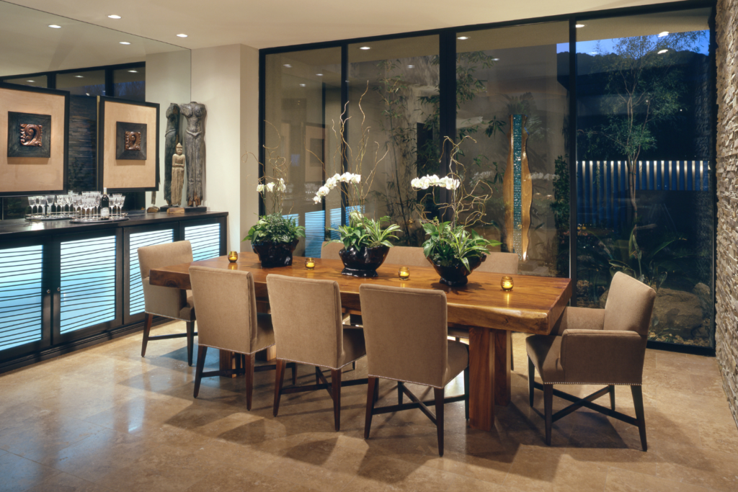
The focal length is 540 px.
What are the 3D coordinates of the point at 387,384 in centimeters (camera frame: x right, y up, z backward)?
(13, -97, -375)

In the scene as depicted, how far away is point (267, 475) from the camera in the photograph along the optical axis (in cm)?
258

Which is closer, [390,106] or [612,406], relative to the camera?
[612,406]

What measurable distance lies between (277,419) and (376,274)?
1112 millimetres

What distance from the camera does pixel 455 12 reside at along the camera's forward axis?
4.72m

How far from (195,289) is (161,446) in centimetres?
92

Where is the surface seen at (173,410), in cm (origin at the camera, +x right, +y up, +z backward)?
(-120, -102, -330)

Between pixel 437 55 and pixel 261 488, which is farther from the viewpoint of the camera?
pixel 437 55

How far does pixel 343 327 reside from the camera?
3.40m

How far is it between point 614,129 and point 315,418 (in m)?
3.50

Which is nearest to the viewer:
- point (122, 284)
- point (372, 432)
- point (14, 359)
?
point (372, 432)

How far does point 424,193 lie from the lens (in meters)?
5.46

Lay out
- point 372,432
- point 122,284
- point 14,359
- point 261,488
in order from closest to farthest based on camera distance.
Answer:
point 261,488
point 372,432
point 14,359
point 122,284

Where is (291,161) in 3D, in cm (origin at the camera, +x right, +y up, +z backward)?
(-88, 96, -610)

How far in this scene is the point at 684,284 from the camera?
450cm

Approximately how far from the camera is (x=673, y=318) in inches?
179

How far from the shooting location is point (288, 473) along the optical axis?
259cm

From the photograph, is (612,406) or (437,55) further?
(437,55)

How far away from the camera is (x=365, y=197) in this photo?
565 centimetres

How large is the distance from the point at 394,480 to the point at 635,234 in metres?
3.27

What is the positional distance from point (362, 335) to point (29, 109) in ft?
11.4

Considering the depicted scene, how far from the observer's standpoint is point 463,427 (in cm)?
308

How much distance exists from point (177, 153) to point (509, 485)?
4.90m
